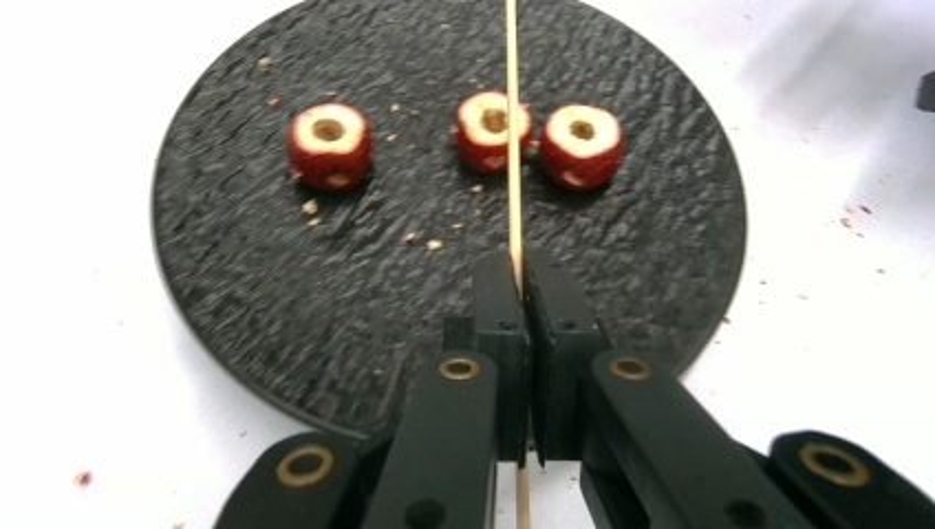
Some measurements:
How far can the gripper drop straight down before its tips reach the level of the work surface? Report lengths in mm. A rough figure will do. The drop is 53 millimetres.
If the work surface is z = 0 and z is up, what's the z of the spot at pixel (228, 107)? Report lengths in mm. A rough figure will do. It's 19 millimetres up.
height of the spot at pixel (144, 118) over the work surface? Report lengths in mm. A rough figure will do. Its height is 0 millimetres.
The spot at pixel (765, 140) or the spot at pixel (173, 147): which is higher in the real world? It's the spot at pixel (173, 147).
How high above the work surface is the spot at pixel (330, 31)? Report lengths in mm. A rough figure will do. It's 18 millimetres up.
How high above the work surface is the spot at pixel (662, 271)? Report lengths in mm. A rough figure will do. It's 16 millimetres up.
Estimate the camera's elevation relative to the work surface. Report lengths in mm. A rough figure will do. The camera is at 157 millimetres.
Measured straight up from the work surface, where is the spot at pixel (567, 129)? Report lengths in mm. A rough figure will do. Its height is 28 millimetres.
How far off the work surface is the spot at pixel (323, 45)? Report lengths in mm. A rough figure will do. Its height is 17 millimetres.
